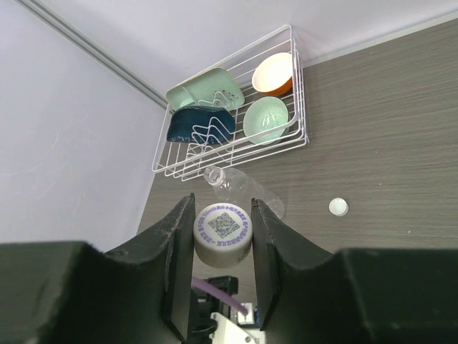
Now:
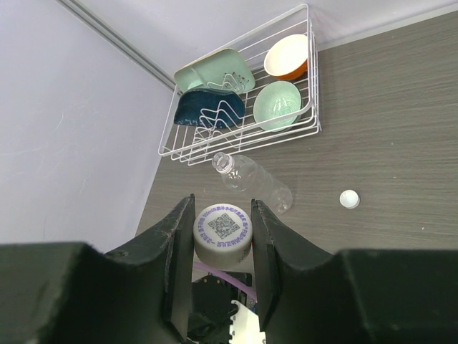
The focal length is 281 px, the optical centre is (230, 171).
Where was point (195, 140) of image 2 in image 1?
[188, 155]
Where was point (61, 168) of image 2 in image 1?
[56, 187]
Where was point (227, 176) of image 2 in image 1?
[219, 188]
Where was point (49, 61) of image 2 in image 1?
[43, 84]
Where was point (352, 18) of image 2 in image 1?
[333, 37]
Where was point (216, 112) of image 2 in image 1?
[207, 128]
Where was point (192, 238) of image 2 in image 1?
on the gripper
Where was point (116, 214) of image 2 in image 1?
[111, 232]
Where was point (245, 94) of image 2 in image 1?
[235, 110]
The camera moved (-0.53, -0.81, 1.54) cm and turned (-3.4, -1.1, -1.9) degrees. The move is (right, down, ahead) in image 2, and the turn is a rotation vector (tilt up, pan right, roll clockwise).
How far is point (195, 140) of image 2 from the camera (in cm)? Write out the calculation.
Match in image 1: (188, 155)
Lens distortion: small
With the camera's turn undone = (188, 155) rotated by (3.4, 1.1, 1.9) degrees = (194, 137)
Shift in y = 137 − 140 = -3 px, too small to triangulate
Estimated depth ≈ 82.5 cm
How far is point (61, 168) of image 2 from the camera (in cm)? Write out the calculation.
Match in image 1: (56, 187)
Lens distortion: small
With the camera's turn undone = (56, 187) rotated by (3.4, 1.1, 1.9) degrees = (63, 165)
Shift in y = 165 − 168 = -3 px, too small to triangulate
Estimated depth ≈ 76.3 cm
